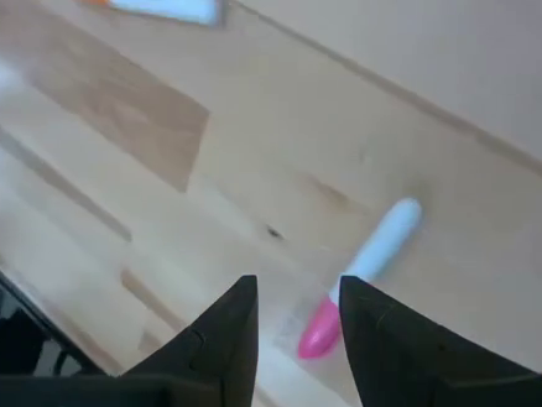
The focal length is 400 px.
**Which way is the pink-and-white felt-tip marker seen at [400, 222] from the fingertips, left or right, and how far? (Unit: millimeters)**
right by 38 millimeters

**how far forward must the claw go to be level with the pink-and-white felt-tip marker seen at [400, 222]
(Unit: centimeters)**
3.4 centimeters

